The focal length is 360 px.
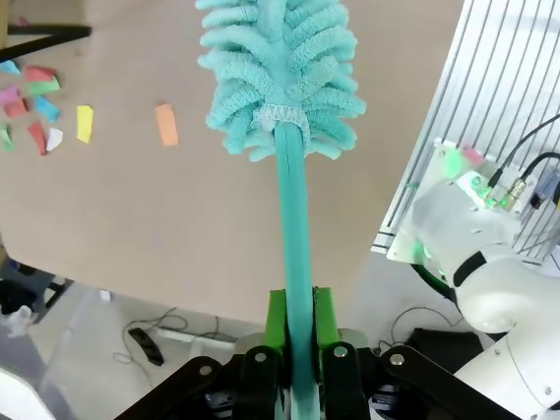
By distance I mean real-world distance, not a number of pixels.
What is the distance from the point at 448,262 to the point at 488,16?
0.381m

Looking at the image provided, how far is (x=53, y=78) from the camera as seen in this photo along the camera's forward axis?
0.353m

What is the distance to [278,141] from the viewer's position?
120mm

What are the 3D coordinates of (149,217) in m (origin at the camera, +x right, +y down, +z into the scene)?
(-0.175, 0.011, 0.458)

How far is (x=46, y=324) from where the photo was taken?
82.52 inches

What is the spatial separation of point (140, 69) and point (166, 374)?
236.6cm

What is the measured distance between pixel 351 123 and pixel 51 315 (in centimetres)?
246.9

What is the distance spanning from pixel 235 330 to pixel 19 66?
5.815 feet

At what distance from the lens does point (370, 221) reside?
453 mm

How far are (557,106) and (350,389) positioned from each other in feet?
2.169

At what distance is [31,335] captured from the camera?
2.228m

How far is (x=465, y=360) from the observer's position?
1667 mm

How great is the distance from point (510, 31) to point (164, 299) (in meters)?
0.698

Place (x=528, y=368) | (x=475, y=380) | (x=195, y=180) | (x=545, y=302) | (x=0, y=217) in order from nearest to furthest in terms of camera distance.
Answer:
(x=528, y=368)
(x=545, y=302)
(x=475, y=380)
(x=195, y=180)
(x=0, y=217)

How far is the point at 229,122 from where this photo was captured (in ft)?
0.432

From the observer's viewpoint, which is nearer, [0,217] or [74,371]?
[0,217]

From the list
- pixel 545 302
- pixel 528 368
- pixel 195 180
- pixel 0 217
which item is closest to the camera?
pixel 528 368

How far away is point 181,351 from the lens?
2.048 meters

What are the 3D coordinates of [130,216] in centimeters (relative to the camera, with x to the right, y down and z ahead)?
(-20.3, 1.0, 45.8)

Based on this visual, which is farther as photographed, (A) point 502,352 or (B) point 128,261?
(B) point 128,261

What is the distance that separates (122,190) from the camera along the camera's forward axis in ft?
1.429

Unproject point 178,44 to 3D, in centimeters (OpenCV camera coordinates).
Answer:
(-10.7, -17.4, 34.0)

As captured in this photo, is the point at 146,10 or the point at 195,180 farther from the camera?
the point at 195,180
